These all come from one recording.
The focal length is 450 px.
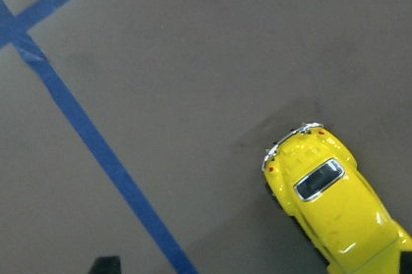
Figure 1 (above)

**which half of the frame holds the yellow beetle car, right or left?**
Right

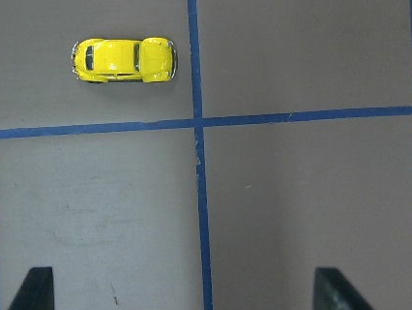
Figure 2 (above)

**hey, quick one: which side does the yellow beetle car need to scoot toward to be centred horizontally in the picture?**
Right

